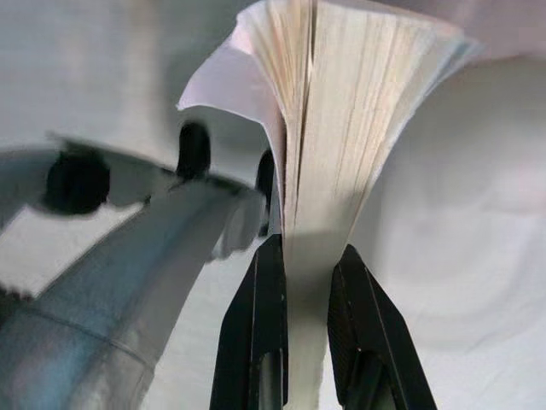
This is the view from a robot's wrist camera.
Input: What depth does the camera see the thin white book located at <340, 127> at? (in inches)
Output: 2.8 inches
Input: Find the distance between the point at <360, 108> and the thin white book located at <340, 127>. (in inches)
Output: 0.2 inches
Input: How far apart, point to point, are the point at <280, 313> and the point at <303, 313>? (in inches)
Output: 0.8 inches
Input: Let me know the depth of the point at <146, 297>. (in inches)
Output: 8.3 inches
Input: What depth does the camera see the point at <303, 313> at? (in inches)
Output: 3.5 inches
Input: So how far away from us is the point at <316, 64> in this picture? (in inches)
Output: 2.6 inches
